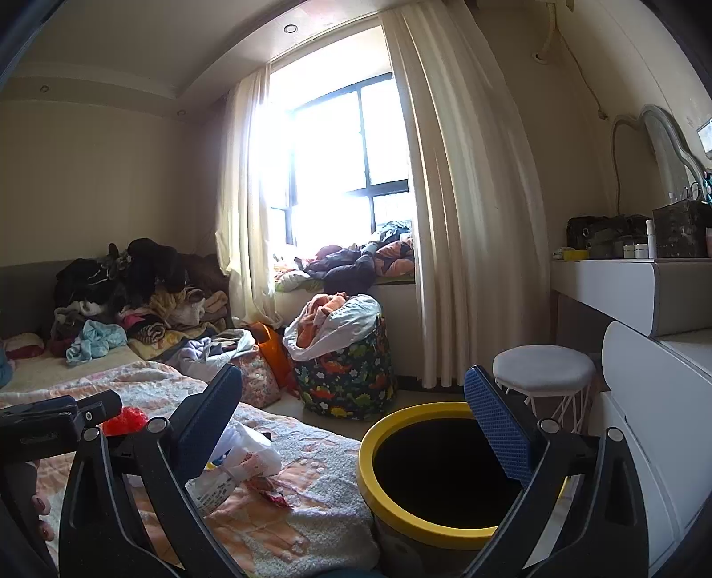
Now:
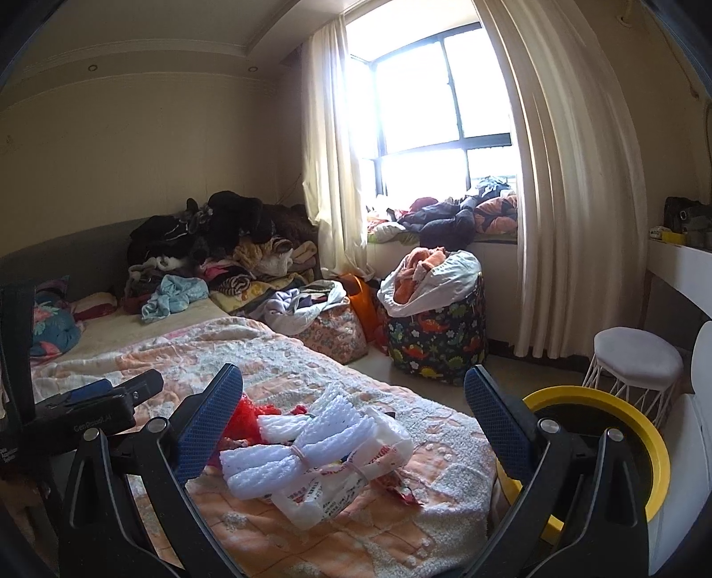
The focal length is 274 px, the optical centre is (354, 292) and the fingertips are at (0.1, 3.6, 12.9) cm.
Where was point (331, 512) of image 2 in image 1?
[205, 502]
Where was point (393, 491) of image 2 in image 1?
[264, 494]
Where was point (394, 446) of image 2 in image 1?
[256, 452]
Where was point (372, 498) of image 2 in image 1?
[249, 501]
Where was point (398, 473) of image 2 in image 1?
[272, 482]
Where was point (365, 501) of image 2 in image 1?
[243, 503]
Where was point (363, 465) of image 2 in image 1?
[231, 467]
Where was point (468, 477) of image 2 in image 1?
[340, 486]
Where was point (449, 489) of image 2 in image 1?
[320, 496]
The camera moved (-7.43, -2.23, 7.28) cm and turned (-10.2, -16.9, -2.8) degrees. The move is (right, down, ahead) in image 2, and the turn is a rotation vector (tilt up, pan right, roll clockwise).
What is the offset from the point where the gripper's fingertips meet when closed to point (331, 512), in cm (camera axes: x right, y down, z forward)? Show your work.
Match in image 1: (205, 502)
Lens distortion: too large to triangulate
Depth ~ 17.8 cm
Right of the camera ~ -2.0 cm
Down from the camera ~ 19.0 cm
Offset = (right, down, depth) - fingertips = (-2.0, 19.0, 17.8) - (0.1, 3.6, 12.9) = (-2.1, 15.4, 4.9) cm
Between the fingers? no
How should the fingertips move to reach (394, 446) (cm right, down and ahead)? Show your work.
Match in image 1: (256, 452)
Lens distortion: too large to triangulate
Depth ~ 23.8 cm
Right of the camera ~ 3.9 cm
Down from the camera ~ 15.2 cm
Offset = (right, down, depth) - fingertips = (3.9, 15.2, 23.8) - (0.1, 3.6, 12.9) = (3.8, 11.6, 10.9) cm
Between the fingers? no
